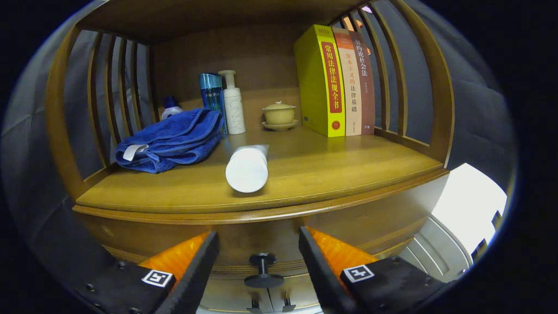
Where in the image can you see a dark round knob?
(263, 273)

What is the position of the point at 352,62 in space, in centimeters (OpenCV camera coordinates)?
(15.5, -21.6, 28.5)

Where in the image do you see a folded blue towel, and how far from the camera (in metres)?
(171, 142), 0.218 metres

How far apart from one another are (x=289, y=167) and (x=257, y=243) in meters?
0.105

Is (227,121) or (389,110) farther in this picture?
(227,121)

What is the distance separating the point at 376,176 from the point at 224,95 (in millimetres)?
373

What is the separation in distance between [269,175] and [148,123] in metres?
0.395

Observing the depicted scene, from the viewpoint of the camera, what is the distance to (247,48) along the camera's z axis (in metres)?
0.393

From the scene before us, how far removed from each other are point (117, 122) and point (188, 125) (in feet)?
0.597

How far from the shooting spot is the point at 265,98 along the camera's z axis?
1.485 feet

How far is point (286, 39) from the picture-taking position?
0.396 m

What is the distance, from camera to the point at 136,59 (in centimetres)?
26.7

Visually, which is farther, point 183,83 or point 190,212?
point 183,83

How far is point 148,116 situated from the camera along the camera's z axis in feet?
1.201

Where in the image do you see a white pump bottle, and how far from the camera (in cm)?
(233, 102), 40.0 cm

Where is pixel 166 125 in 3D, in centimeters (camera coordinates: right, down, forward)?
(-18.1, -6.2, 24.3)

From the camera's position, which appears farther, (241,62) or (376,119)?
(241,62)

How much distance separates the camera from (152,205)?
135 millimetres

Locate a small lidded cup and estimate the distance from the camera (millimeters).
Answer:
[279, 115], 393 millimeters

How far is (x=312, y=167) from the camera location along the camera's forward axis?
0.676 feet

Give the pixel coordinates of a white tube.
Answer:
(248,167)

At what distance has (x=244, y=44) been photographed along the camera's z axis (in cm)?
38.7

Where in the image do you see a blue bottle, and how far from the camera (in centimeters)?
[211,93], 36.3 centimeters
